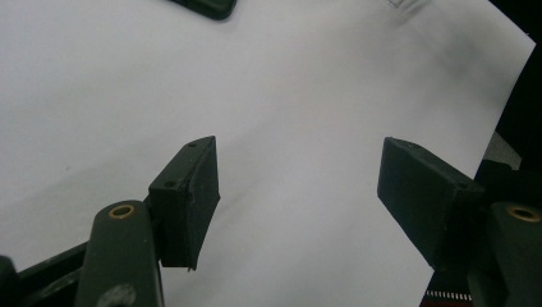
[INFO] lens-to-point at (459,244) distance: 7 cm
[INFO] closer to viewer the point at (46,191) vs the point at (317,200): the point at (46,191)
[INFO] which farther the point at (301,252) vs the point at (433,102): the point at (433,102)
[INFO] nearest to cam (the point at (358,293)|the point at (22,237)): the point at (22,237)
